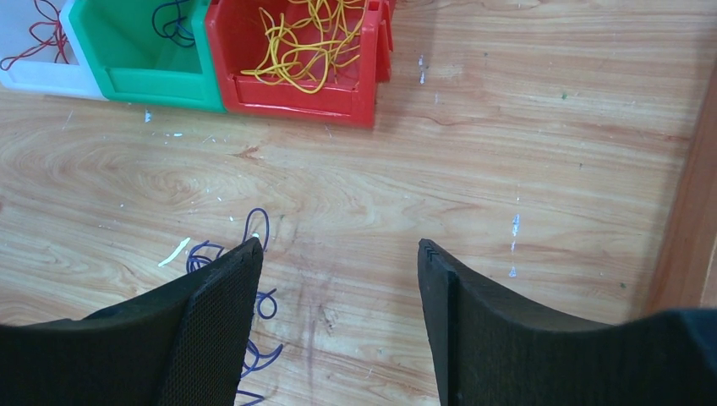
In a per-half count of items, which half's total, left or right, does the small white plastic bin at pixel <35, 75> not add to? Right
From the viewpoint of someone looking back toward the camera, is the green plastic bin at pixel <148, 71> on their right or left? Right
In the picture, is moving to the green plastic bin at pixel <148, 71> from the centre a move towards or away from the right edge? Away from
